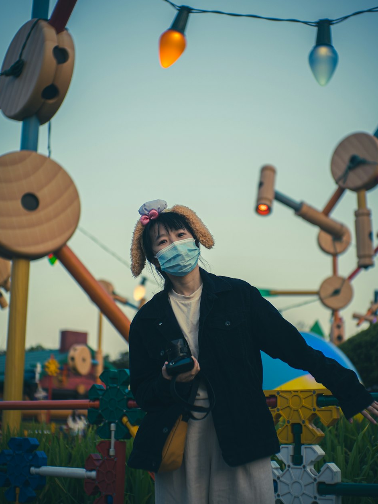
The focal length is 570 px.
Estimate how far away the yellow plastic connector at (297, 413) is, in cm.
224.0
